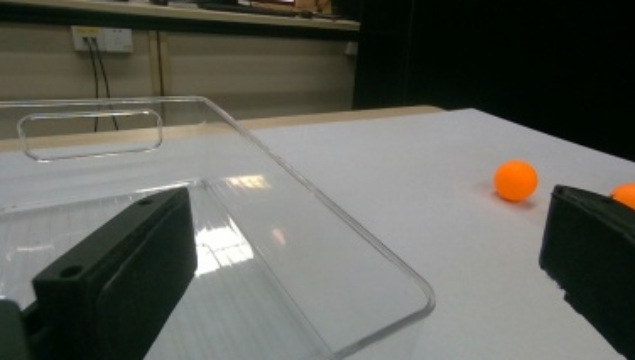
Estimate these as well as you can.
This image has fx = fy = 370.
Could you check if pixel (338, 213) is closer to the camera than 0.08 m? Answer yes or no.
no
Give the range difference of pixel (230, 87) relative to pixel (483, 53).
0.459 m
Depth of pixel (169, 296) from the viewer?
0.078 m
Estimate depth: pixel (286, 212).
0.199 m
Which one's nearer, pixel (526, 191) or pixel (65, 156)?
pixel (65, 156)
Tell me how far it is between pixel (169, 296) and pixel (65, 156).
0.250 m
